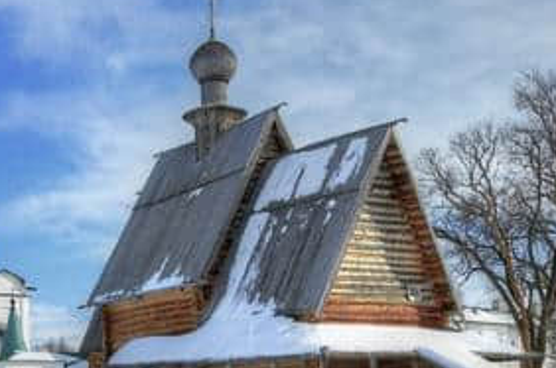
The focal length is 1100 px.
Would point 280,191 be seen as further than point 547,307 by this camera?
No

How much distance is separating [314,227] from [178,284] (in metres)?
3.62

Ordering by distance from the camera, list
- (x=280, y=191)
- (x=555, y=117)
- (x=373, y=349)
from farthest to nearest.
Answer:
(x=555, y=117), (x=280, y=191), (x=373, y=349)

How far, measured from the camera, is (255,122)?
86.3 feet

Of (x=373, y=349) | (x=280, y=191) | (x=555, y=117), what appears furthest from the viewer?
(x=555, y=117)

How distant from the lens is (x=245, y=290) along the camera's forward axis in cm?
2297

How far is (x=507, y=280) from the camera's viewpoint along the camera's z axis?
107 ft

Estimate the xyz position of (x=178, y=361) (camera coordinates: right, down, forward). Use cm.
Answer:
(-203, 362, 2227)

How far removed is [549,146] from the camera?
32.5 metres

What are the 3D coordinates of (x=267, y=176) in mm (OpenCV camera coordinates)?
(-259, -180, 25543)

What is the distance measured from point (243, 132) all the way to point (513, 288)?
10.6m

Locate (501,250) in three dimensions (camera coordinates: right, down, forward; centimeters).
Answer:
(652, 197, 3269)

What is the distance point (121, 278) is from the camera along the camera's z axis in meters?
27.1

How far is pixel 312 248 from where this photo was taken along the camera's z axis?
72.1ft

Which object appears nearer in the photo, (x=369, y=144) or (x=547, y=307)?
(x=369, y=144)

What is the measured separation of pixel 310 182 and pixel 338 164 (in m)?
0.80

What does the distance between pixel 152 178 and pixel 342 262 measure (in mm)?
9270

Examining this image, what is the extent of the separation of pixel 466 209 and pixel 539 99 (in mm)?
3804

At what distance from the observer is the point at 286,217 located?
77.3ft

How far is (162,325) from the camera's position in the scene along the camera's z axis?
25.4m

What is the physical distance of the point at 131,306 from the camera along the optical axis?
26.7 metres

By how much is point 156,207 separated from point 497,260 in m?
11.3

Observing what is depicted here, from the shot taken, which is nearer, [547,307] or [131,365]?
[131,365]
